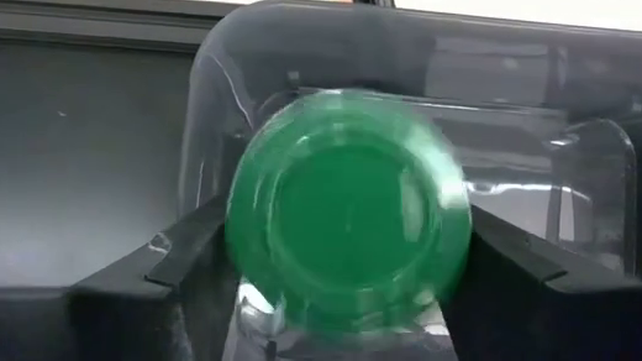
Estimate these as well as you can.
Input: Is the green-capped jar at 341,213 more than 70 mm in width? True or false?
Output: False
Input: Give me the depth of the green-capped jar at 341,213.
Output: 73 mm
